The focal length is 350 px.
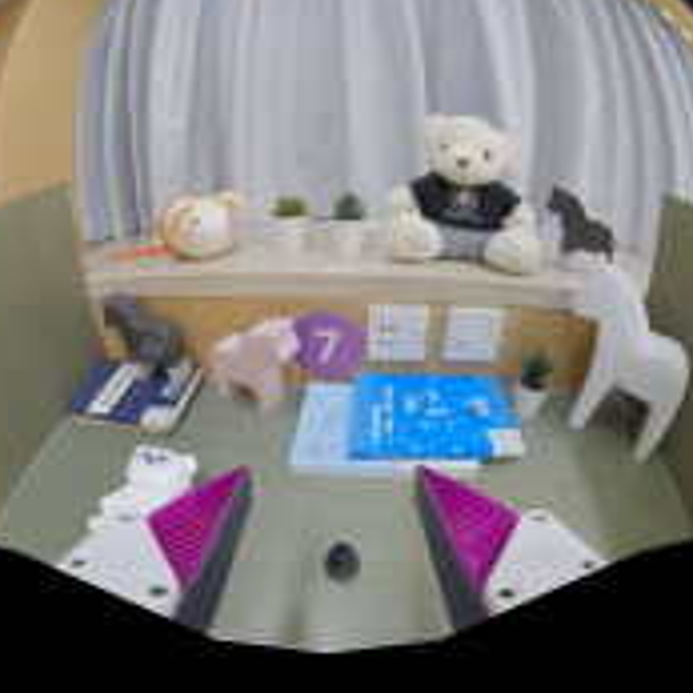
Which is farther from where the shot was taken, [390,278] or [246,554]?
[390,278]

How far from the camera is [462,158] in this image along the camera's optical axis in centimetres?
42.7

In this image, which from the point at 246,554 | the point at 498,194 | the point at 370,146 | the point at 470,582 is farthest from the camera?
the point at 370,146

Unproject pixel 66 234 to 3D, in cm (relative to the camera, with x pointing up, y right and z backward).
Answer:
(19.6, -49.4, -44.4)

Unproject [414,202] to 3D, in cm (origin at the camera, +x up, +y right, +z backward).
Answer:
(22.9, 11.1, -52.1)

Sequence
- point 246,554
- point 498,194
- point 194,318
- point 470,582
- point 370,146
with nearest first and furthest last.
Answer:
point 470,582
point 246,554
point 498,194
point 194,318
point 370,146

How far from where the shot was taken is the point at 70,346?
485 mm

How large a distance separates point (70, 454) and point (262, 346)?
371mm

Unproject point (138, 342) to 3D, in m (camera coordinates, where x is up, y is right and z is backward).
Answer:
(0.004, -0.330, -0.488)

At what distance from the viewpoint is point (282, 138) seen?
0.812 meters

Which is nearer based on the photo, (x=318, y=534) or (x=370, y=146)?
(x=318, y=534)

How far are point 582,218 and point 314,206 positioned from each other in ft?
2.236

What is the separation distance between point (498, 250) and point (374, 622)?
507 mm

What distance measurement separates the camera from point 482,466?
1.391ft

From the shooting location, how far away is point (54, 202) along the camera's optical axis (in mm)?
395

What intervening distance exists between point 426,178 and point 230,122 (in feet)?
1.636

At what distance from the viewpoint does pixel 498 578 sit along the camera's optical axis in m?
0.071

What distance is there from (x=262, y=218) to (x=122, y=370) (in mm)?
529

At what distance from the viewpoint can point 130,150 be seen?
0.788 m

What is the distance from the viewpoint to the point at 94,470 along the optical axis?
1.267ft

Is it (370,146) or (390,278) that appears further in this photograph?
(370,146)

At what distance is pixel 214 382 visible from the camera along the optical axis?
588 mm

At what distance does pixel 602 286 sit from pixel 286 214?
1.725 feet
